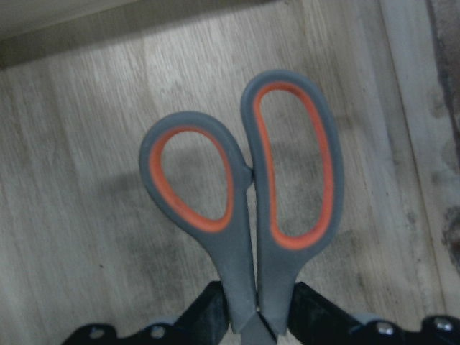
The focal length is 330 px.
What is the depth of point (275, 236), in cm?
12.3
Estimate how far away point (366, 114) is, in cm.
16.3
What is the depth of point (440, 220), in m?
0.139
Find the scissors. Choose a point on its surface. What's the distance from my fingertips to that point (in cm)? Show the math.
Where the fingertips would meet: pixel (256, 294), depth: about 16.0 cm
Scissors: pixel (257, 310), depth: about 12.9 cm
Ahead = object depth - fingertip depth = 12.9 - 16.0 = -3.1 cm
Right of the fingertips: about -0.2 cm
Down from the fingertips: about -0.5 cm
Total distance = sqrt(ahead^2 + right^2 + down^2) = sqrt((-3.1)^2 + (-0.2)^2 + (-0.5)^2) = 3.1 cm
